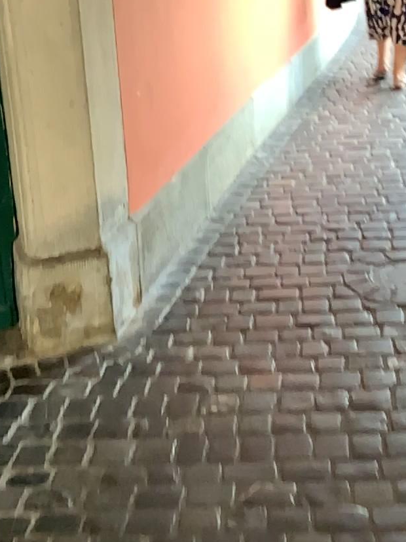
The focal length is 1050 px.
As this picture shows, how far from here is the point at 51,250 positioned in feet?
9.98

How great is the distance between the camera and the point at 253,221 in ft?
13.2

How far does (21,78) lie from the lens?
2.84 m

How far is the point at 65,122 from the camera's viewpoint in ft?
9.78

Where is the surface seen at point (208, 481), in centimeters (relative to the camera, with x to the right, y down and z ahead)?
(2, 49, 254)

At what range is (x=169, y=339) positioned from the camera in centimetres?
322

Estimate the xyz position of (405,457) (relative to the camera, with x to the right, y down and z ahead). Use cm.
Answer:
(48, 44, 254)

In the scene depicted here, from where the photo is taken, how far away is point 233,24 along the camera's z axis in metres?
4.35

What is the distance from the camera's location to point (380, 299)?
3314 mm

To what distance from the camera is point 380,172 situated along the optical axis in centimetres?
443

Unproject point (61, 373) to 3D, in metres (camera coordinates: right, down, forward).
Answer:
(-0.40, 0.29, 3.07)

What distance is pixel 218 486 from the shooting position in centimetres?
251
